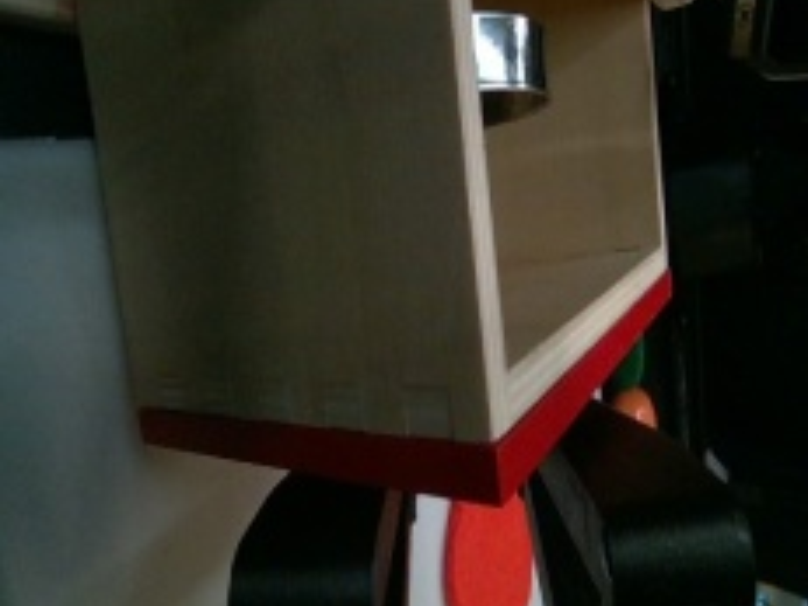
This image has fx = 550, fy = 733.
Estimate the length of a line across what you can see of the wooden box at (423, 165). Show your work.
True size: about 12.3 cm
Opposite edges: (106, 190), (654, 147)
Size in pixels = sqrt((654 - 106)^2 + (190 - 147)^2) = 550 px
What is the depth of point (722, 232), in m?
0.476
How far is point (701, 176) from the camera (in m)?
0.475
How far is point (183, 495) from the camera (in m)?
0.116
